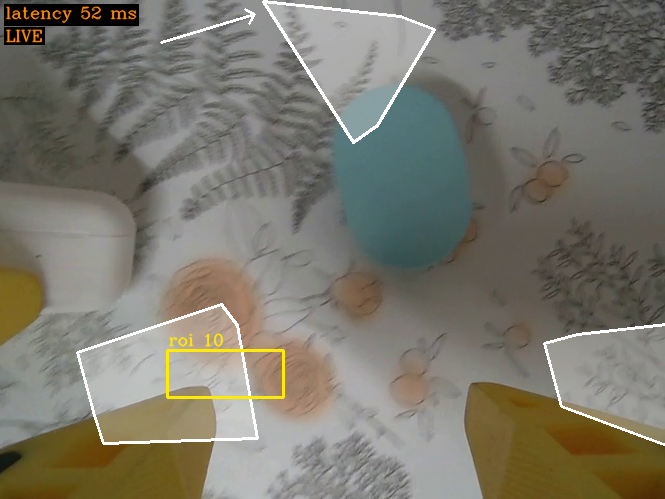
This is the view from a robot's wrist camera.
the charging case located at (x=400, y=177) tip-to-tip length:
5.9 cm
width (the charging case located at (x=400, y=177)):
4.0 cm
